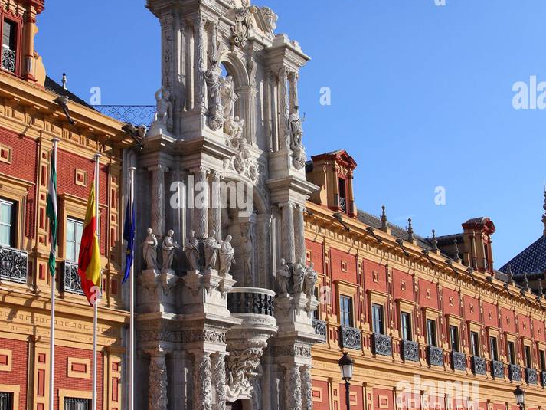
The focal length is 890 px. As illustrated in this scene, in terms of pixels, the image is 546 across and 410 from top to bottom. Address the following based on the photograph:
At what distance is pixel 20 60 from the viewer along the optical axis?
802 inches

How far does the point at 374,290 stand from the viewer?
34.5m

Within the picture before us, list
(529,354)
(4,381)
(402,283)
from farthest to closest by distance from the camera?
(529,354) > (402,283) > (4,381)

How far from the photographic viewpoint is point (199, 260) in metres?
22.6

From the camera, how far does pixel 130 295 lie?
69.2ft

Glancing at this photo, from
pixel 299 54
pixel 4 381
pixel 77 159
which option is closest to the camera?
pixel 4 381

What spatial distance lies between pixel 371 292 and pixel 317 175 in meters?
4.89

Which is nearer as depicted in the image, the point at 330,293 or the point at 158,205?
the point at 158,205

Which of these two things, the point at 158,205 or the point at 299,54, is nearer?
the point at 158,205

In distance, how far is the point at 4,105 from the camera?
19556 millimetres

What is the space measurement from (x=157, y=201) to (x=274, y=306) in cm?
501

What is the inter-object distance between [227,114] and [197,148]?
7.18 ft

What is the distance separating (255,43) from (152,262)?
8370 mm

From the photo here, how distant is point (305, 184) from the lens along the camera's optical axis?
2690 centimetres

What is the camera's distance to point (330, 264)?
31.8 m

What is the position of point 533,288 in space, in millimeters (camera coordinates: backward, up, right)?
(-56965, -5229, 16210)

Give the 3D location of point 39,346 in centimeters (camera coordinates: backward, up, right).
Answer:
(-1913, -309, -509)

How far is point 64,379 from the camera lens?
19632 mm

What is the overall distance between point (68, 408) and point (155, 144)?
23.2ft

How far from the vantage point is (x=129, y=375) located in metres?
21.4

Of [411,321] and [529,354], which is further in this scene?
[529,354]

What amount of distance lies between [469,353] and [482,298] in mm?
3783

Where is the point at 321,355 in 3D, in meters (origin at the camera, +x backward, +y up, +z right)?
(-29.87, -5.01, 1.60)
